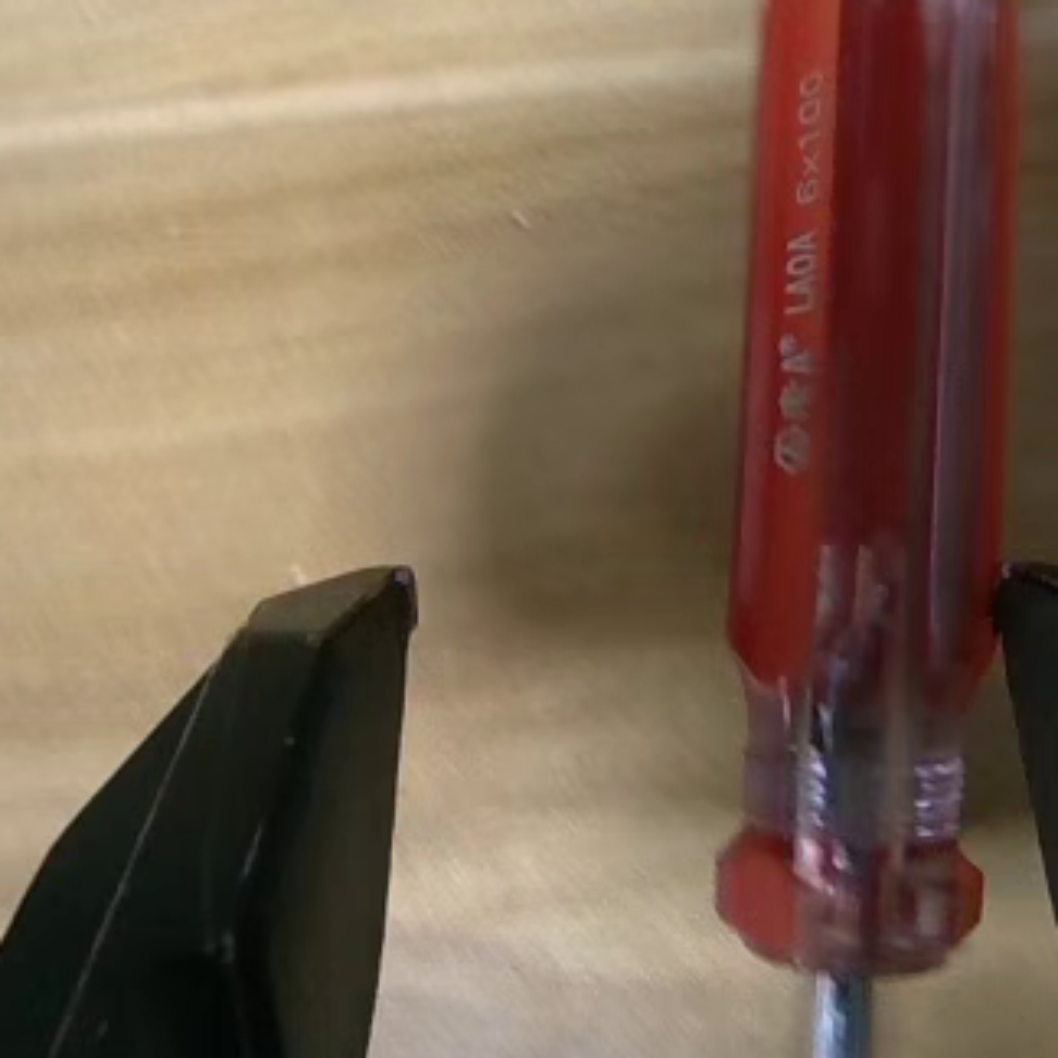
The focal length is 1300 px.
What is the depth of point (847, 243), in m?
0.105
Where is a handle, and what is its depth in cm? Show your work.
Position in the image: (876, 465)
Opposite edges: (741, 446), (1002, 458)
Apparent span = sqrt((1002 - 741)^2 + (458 - 446)^2) = 261 px
Actual span ≈ 2.2 cm
Distance = focal length * actual span / apparent span = 1300 * 2.2 / 261 = 11.0 cm
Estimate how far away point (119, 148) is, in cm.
13.9
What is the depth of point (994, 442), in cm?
10.8
